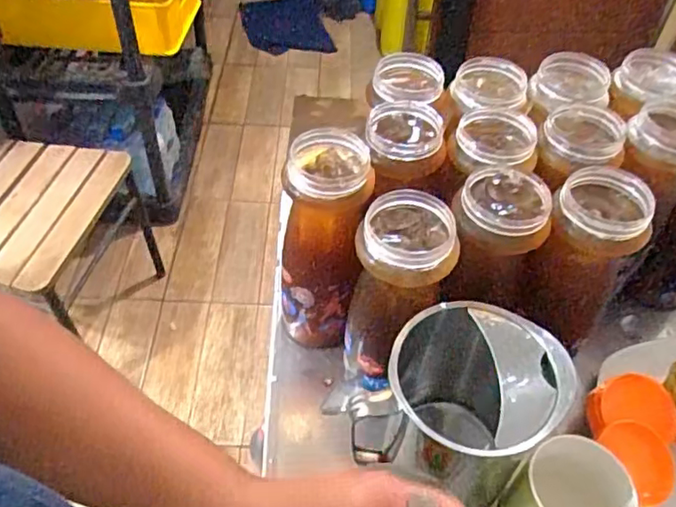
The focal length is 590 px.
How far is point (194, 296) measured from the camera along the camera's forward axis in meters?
1.678

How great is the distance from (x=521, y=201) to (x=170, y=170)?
5.020 ft

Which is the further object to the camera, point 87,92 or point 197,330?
point 197,330

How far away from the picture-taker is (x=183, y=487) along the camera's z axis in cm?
31.7

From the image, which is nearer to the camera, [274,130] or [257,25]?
[274,130]

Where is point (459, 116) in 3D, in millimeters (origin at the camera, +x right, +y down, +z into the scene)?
(116, -131, 565)

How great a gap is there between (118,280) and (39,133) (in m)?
0.453

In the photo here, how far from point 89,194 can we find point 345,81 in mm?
1507

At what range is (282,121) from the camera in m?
2.303

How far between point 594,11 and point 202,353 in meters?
2.143

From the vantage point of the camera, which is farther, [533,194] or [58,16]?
[58,16]

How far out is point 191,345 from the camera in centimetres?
167.3

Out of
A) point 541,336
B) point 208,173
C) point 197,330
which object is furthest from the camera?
point 208,173

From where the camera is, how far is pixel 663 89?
61.0 cm

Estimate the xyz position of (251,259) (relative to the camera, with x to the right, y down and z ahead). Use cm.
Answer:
(-24.6, 1.7, 168.8)

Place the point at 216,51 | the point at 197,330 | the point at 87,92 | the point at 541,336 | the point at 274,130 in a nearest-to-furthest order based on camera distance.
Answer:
the point at 541,336 < the point at 87,92 < the point at 197,330 < the point at 274,130 < the point at 216,51

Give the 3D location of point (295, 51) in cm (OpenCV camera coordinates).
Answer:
(-18.4, -86.8, 252.6)

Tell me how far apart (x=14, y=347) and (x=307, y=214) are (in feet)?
0.891

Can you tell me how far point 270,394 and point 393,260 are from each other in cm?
25.9

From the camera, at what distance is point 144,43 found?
1.570m

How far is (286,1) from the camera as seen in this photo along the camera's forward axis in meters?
2.700

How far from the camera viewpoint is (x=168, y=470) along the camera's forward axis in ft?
1.054

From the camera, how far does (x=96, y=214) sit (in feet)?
4.330
